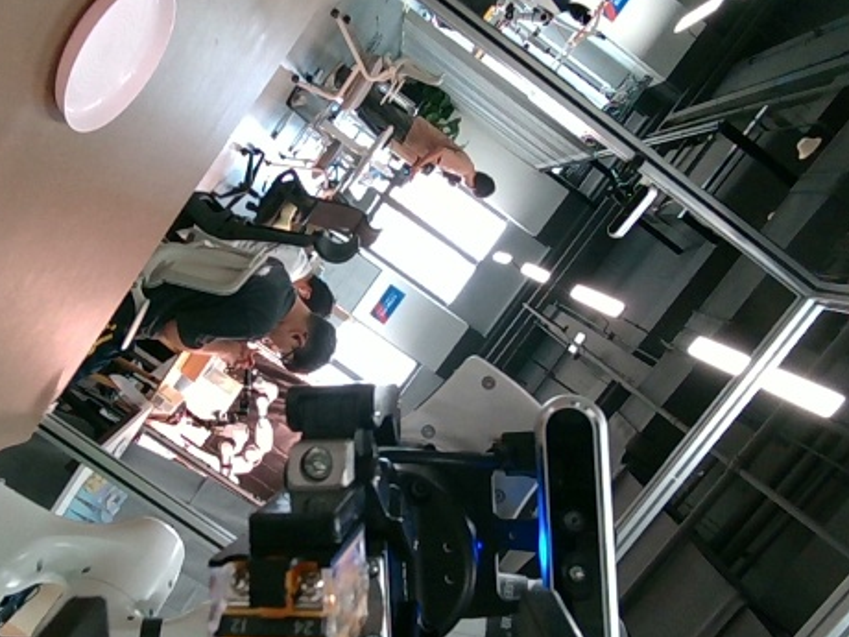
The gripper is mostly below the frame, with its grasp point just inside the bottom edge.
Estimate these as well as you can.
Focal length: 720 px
claw alignment to the switch at (305,634) (millimeters; use signs: + is left and down)	[+3, +6]
the switch at (305,634) depth (millimeters)	164
